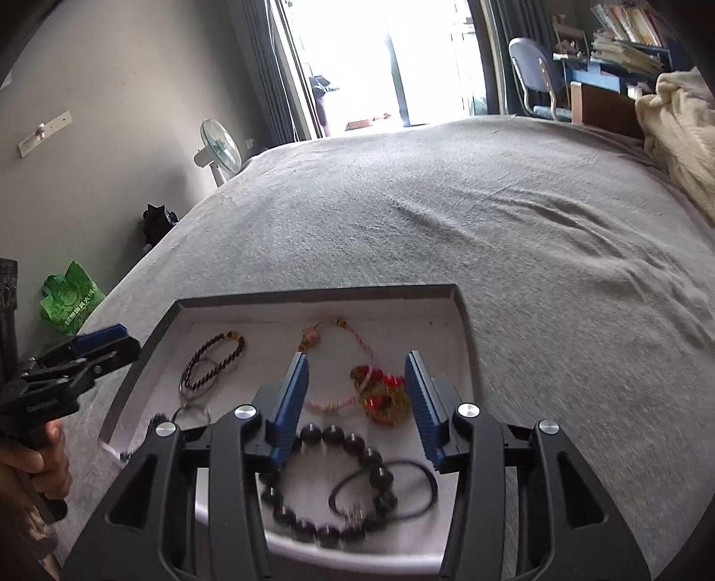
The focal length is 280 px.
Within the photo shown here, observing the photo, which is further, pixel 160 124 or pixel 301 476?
pixel 160 124

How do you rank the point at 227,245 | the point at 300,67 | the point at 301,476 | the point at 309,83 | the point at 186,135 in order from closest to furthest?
the point at 301,476 → the point at 227,245 → the point at 186,135 → the point at 300,67 → the point at 309,83

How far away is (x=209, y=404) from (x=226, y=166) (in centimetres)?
167.4

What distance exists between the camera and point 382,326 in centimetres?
22.8

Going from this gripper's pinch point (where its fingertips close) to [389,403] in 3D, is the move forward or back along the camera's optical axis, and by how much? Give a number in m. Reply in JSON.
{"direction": "forward", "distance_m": 0.040}

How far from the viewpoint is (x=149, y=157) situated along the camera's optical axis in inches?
44.82

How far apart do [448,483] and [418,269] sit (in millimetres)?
202

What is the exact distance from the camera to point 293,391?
9.4 centimetres

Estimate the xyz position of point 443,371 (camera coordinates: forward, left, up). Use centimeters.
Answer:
(18.6, -6.5, -5.7)

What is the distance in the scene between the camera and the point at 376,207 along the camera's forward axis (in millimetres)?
390

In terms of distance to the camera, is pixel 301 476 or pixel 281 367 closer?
pixel 301 476

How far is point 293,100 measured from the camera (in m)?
1.91

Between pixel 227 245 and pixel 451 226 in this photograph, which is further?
pixel 227 245

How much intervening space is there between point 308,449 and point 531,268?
0.833 ft

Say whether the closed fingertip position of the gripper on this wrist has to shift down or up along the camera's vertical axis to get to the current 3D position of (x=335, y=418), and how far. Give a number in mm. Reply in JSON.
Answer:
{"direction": "down", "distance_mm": 50}

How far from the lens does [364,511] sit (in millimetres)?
124

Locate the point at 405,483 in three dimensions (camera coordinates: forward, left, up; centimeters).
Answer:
(13.4, -3.1, -11.4)

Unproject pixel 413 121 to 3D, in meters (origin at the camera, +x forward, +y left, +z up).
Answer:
(2.146, -0.550, 1.585)

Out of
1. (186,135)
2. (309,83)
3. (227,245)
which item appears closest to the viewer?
(227,245)

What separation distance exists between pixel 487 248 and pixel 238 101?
244.2 centimetres

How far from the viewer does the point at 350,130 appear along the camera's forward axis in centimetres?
263.4

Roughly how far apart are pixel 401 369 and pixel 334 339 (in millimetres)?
64

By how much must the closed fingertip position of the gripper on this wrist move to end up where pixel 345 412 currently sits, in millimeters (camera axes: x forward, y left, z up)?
(50, 7, -47)

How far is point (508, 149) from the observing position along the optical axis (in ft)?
1.63

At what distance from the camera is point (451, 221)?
322mm

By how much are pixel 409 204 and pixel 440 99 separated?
7.627 ft

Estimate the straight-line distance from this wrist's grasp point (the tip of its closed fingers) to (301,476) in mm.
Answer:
91
